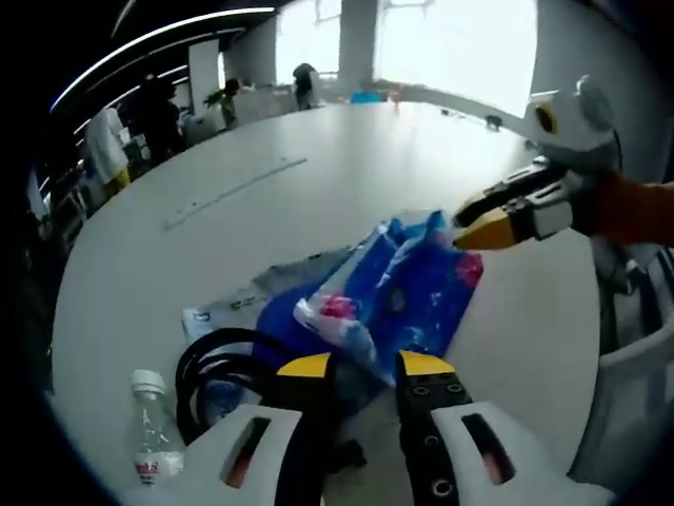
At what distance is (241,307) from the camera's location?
0.164 meters

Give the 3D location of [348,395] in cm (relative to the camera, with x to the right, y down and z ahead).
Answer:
(-0.7, 9.2, 13.1)

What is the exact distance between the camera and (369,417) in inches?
4.89

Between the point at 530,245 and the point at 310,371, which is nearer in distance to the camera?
the point at 310,371

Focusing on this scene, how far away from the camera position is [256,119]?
3.797ft

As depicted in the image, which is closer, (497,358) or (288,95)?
(497,358)

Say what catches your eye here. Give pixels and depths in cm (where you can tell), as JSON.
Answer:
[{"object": "grey chair", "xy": [632, 401]}, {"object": "long white strip", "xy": [236, 190], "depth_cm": 32.4}, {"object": "pale packet", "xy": [248, 306], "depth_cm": 16.6}, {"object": "white round table", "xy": [136, 253]}, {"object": "crumpled blue plastic bag", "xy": [405, 295], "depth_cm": 15.5}, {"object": "coiled black cable", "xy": [211, 364]}]

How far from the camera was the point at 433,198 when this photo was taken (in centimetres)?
31.5

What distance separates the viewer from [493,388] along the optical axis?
0.435 ft

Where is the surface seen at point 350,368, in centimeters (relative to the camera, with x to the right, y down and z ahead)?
(-0.6, 7.5, 14.1)

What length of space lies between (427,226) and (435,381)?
126 mm

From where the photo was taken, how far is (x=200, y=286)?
191 mm

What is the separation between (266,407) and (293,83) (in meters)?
1.801

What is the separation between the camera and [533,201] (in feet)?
0.361

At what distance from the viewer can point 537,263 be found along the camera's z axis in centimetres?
23.0

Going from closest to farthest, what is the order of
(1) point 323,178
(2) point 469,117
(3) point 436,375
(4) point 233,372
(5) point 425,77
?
(3) point 436,375 → (4) point 233,372 → (1) point 323,178 → (2) point 469,117 → (5) point 425,77

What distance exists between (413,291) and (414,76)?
2.618 metres

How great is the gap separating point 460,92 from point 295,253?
7.802 ft
